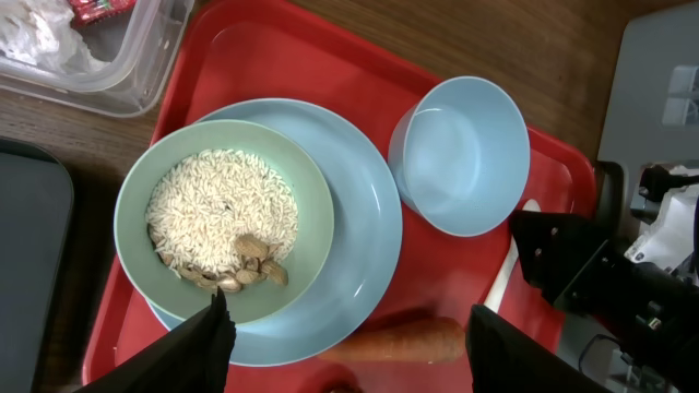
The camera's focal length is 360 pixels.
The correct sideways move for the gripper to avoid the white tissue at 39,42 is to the right.
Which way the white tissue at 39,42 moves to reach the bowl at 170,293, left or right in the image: right.
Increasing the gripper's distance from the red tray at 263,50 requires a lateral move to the right.
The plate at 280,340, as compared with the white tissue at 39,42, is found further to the right in the image.
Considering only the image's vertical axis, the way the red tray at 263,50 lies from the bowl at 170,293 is up.
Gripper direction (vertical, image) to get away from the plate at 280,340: up.
